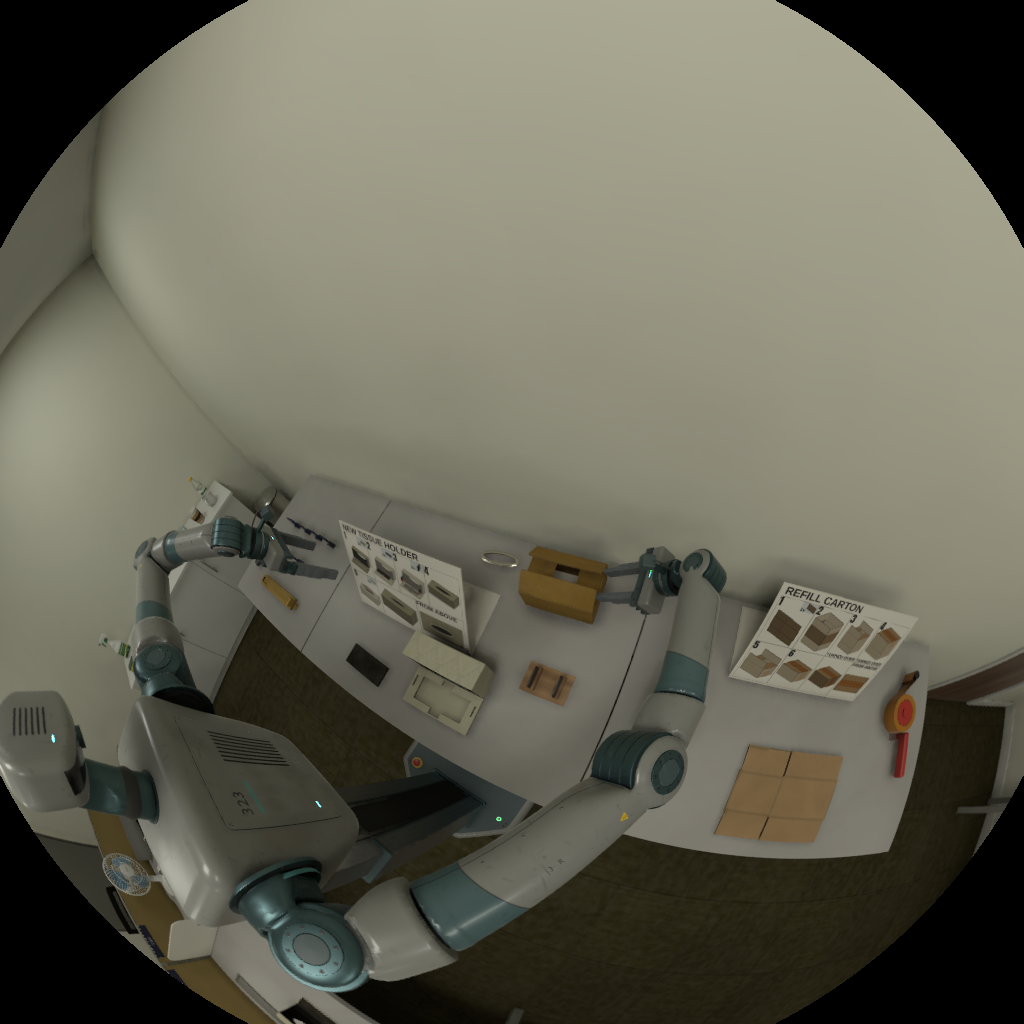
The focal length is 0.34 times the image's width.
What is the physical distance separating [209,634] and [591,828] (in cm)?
266.0

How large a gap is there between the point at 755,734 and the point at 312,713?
2110 millimetres

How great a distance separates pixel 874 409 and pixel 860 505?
0.203 meters

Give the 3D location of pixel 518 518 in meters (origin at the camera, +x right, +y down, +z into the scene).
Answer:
(0.018, 0.018, 0.959)

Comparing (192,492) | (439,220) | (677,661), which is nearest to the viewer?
(439,220)

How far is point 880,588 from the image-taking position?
1.513 ft

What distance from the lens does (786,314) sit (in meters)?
0.253

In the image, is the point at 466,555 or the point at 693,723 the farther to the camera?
the point at 466,555

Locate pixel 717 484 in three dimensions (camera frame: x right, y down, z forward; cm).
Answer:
(35.2, -4.7, 52.2)

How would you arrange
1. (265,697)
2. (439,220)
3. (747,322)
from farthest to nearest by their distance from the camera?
(265,697)
(439,220)
(747,322)

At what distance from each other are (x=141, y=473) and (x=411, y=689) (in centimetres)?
237.9

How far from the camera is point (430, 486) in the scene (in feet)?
3.393

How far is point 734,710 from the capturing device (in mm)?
617

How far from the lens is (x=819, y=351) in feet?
0.850

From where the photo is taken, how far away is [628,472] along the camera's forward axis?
0.607m

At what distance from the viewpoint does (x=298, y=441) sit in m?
1.244

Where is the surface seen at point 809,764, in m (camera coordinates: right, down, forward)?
(0.725, 0.615, 0.455)

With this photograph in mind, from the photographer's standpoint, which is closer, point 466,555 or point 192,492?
point 466,555

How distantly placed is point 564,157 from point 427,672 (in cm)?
104.9

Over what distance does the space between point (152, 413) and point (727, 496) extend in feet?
9.633

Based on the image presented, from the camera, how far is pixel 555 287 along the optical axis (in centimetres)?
37.1

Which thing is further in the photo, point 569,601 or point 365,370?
point 569,601

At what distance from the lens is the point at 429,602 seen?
0.823m
